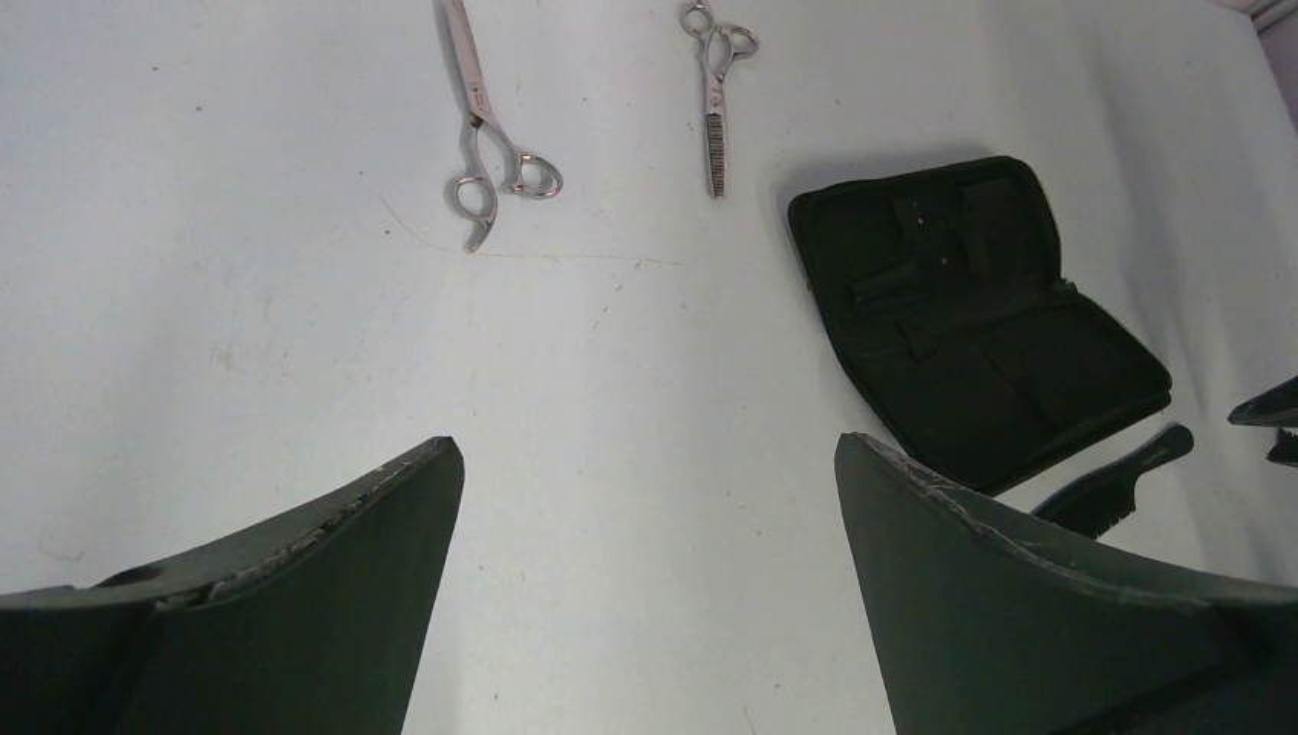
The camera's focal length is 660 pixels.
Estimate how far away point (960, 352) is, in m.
0.416
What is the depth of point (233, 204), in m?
0.310
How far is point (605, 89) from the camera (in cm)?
40.2
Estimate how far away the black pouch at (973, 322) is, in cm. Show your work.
Physical size: about 20.4 cm
Edges: (878, 181), (1065, 458)
Size in the image = sqrt((1065 - 878)^2 + (458 - 181)^2) = 334 px
Distance from the camera = focal length * physical size / size in the image = 660 * 20.4 / 334 = 40.3 cm
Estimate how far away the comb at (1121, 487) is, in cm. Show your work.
Physical size: about 3.3 cm
Edges: (1107, 466), (1135, 506)
Size in the image = sqrt((1135 - 1107)^2 + (506 - 466)^2) = 49 px
Distance from the camera = focal length * physical size / size in the image = 660 * 3.3 / 49 = 44.4 cm
